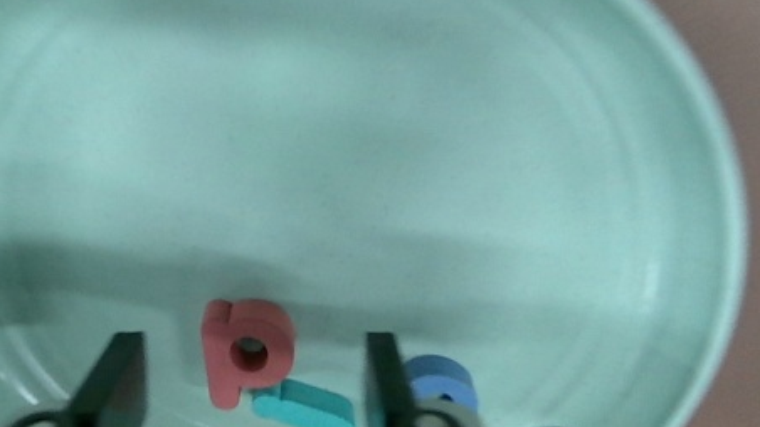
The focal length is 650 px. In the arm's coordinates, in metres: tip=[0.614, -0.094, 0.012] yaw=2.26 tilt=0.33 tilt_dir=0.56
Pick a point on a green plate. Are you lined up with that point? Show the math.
Green plate: at (350, 94)
Spot straight below the gripper: (255, 348)
Error right in the picture ≈ 0.023 m
Error up in the picture ≈ 0.069 m
Picture right, in the arm's axes = (cos(yaw), sin(yaw)) = (cos(2.26), sin(2.26)) = (-0.636, 0.772)
Picture up, in the arm's axes = (-sin(yaw), cos(yaw)) = (-0.772, -0.636)
Move = error right × picture right + error up × picture up = 0.023 × (-0.636, 0.772) + 0.069 × (-0.772, -0.636) = (-0.068, -0.026) m
Goal = tip + move = (0.614, -0.094) + (-0.068, -0.026) = (0.546, -0.120) m
Length of the move = √((-0.068)² + (-0.026)²) = 0.073 m
Lined up (within 0.02 m)? 0.073 ≥ 0.02, so no
